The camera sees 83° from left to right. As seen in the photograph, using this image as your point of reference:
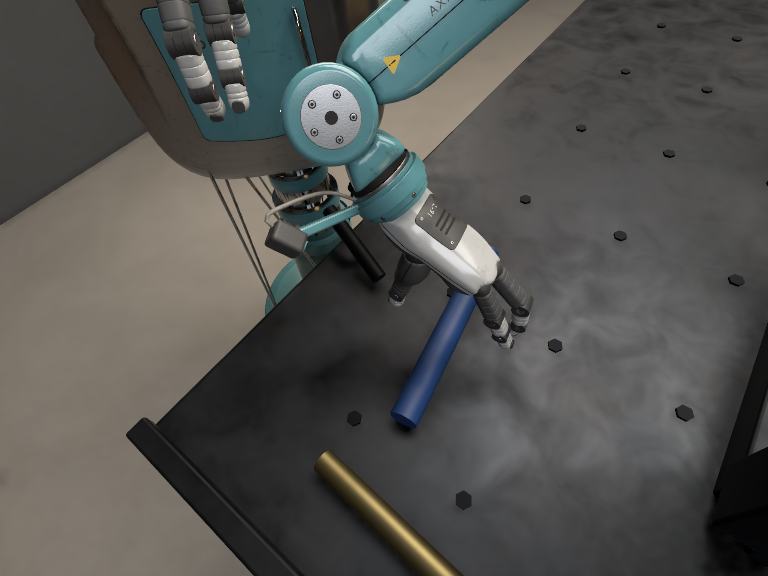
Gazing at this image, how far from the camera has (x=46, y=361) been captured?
1.559 metres

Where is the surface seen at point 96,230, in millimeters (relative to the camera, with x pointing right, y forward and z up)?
(-1302, 1950, 260)

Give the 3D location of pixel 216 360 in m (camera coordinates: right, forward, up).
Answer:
(-0.579, 1.488, -0.251)

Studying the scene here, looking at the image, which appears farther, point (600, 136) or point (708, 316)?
point (600, 136)

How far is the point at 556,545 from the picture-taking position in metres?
0.365

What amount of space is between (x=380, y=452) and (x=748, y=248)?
0.500 m

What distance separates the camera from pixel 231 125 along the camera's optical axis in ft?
2.114

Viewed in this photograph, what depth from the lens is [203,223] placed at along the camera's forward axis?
1.904 meters

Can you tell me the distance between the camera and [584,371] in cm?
45.2

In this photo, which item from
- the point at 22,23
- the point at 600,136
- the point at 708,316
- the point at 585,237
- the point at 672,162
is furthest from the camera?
the point at 22,23

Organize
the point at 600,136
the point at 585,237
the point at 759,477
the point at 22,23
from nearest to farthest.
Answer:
the point at 759,477
the point at 585,237
the point at 600,136
the point at 22,23

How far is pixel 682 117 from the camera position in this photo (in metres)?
0.676

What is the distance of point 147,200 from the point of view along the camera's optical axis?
80.23 inches

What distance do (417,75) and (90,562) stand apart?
1.485 meters

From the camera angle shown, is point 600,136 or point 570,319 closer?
point 570,319

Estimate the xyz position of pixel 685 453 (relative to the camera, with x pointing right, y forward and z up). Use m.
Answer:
(0.278, 0.396, -0.152)

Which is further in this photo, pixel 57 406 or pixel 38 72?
pixel 38 72

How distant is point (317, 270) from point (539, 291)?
28.1cm

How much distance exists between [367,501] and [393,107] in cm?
222.1

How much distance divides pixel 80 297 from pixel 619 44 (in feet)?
6.423

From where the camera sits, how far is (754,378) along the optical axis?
16.49 inches

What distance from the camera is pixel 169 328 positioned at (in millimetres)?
1589

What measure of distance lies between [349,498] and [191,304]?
1.448 meters
